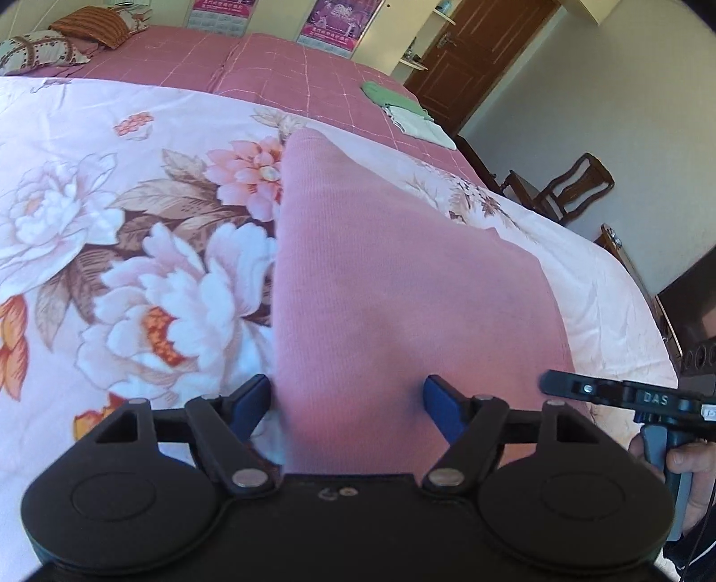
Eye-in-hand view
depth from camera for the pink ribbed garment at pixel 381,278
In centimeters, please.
Maybe 15.4 cm.
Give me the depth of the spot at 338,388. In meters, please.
I'd estimate 0.124 m.
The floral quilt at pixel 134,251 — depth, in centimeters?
Close to 14.8 cm.
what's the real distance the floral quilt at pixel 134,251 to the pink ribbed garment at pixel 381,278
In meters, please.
Just about 0.128 m.
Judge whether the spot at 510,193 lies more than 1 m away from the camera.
Yes
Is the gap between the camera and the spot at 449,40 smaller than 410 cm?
Yes
